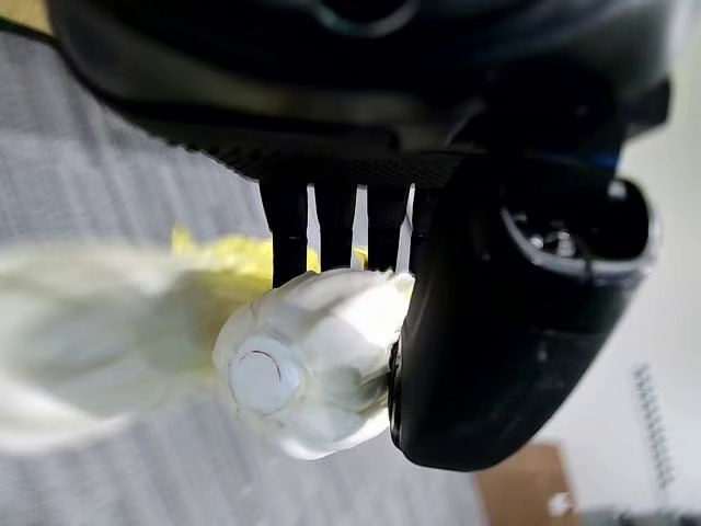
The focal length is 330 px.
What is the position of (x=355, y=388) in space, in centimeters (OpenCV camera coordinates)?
(-0.4, 3.2, 9.6)

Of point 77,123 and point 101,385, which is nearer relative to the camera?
point 101,385

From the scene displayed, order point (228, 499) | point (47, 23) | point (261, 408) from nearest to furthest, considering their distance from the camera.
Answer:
point (261, 408) → point (47, 23) → point (228, 499)

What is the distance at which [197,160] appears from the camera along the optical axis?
97.9 centimetres

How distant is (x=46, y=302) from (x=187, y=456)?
0.804 metres

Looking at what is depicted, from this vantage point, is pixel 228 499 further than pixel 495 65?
Yes

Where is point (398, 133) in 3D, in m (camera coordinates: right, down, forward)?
(0.005, -0.024, 0.056)

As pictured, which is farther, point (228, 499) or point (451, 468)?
point (228, 499)

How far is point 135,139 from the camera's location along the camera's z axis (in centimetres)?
81.9

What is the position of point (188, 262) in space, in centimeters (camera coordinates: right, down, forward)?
(-7.6, -0.6, 14.2)

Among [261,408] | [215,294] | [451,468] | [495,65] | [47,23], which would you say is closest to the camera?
[495,65]

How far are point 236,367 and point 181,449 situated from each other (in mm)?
814

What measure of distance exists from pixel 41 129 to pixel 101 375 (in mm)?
841

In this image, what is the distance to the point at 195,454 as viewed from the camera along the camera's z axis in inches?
30.03

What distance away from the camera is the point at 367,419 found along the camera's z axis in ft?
0.329

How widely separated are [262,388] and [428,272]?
0.070 meters

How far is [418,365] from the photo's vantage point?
68mm

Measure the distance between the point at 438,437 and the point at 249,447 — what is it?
38.46 inches

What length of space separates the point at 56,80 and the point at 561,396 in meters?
1.039

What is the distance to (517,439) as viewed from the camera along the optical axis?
68 millimetres

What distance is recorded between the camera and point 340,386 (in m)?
0.095

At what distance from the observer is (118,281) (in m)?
0.124

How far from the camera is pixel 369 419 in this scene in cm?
10.1
